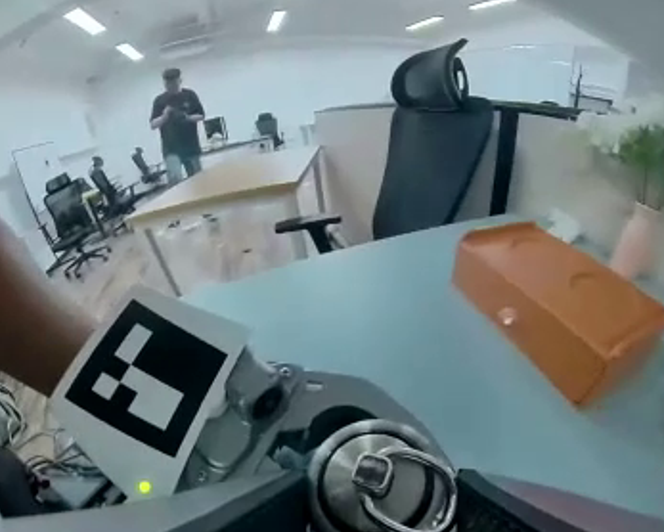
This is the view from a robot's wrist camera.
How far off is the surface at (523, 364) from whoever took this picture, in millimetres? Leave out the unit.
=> 256
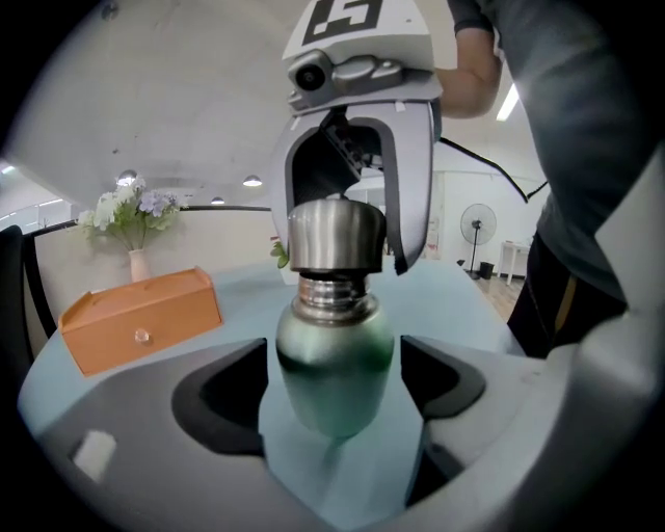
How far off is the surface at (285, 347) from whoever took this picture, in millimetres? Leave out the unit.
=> 72
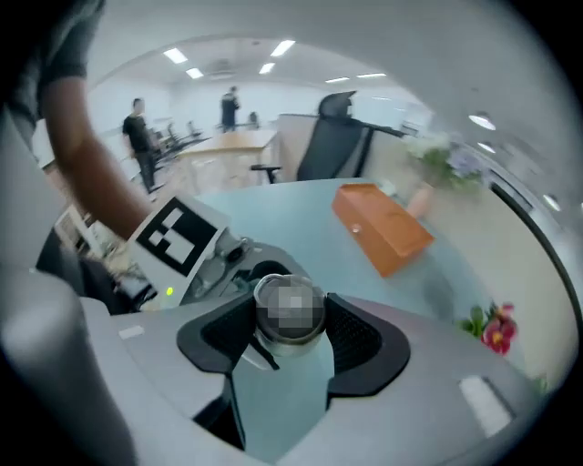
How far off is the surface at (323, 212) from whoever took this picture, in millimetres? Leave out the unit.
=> 401
